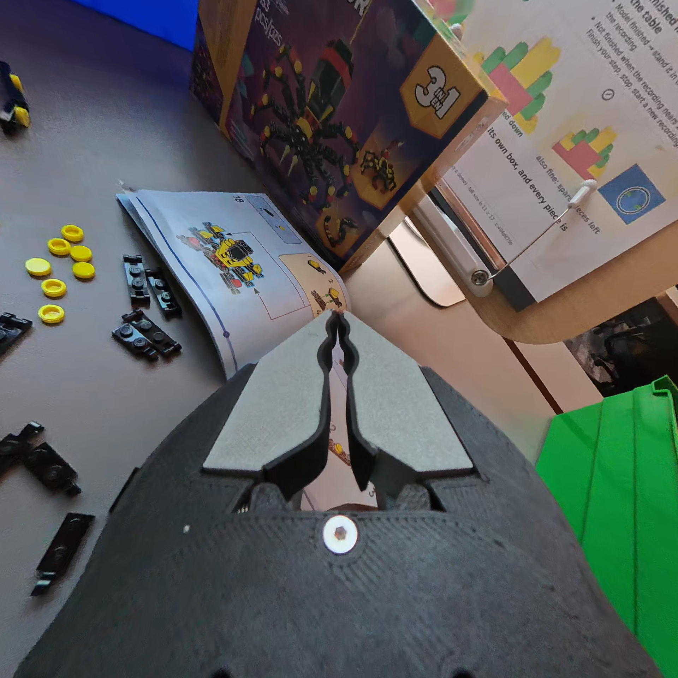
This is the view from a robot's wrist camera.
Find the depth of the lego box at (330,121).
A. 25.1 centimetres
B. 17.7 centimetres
B.
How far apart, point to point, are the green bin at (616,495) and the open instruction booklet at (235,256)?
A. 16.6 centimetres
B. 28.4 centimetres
B.
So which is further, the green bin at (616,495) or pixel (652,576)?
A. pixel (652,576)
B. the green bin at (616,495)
B.
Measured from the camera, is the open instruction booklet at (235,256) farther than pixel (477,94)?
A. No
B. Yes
B.
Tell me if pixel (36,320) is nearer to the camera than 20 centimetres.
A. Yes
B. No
A.
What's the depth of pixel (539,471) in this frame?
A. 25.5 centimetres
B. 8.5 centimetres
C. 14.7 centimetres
A.
